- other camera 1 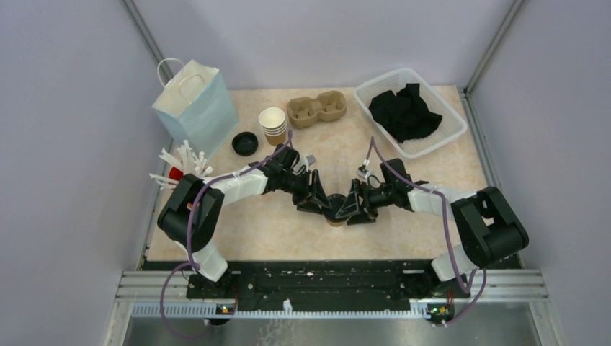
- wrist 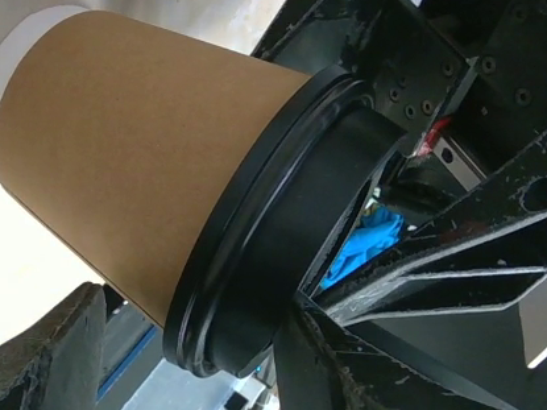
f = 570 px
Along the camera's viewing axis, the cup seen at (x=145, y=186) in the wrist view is thirteen centimetres out.
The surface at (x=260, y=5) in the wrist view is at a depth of twenty-nine centimetres.
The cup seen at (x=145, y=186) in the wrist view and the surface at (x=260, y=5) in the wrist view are nineteen centimetres apart.
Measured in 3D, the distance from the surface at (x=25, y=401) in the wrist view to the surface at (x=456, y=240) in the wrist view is twelve centimetres.
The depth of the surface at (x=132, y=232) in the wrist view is thirteen centimetres.
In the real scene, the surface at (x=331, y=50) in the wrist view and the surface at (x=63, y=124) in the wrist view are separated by eleven centimetres, point to point.
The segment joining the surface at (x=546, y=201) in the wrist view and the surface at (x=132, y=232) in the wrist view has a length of ten centimetres.
